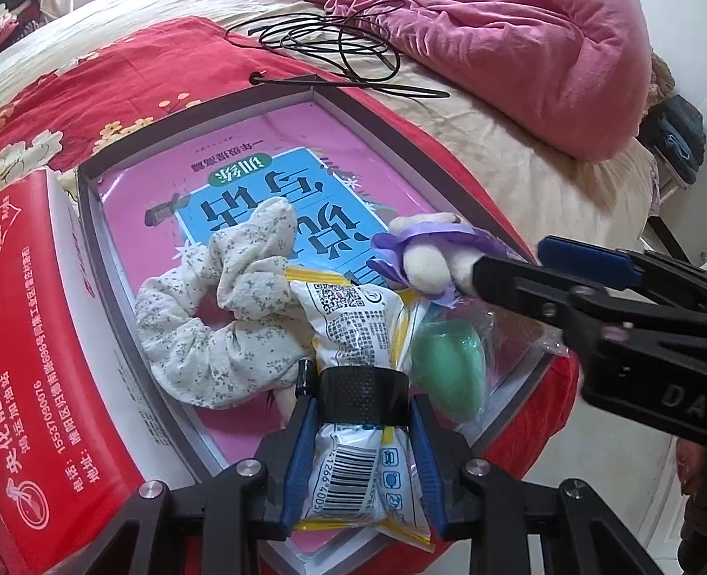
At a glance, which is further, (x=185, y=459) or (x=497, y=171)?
(x=497, y=171)

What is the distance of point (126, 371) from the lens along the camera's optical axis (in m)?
0.11

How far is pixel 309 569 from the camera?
0.10 metres

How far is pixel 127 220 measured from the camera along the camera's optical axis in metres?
0.19

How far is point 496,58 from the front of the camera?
316mm

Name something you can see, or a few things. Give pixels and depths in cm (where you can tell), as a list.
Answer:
- floral scrunchie [218,319]
- shallow grey tray [382,128]: 24.8 cm

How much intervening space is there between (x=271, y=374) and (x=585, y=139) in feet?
1.44

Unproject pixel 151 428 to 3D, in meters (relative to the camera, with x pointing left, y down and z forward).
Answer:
(0.075, 0.050, 0.098)

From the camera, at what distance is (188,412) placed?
14.4cm

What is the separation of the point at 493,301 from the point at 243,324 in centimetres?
9.7

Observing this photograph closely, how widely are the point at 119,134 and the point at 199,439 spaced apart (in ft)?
0.95

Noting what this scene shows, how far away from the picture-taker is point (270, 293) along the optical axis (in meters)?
0.12

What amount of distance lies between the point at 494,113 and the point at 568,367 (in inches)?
13.75

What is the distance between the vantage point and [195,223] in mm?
199

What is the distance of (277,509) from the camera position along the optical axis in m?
0.06

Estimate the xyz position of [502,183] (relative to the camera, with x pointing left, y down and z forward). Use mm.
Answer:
(-146, -106, 296)

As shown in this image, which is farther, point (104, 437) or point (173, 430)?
point (173, 430)

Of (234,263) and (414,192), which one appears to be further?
(414,192)
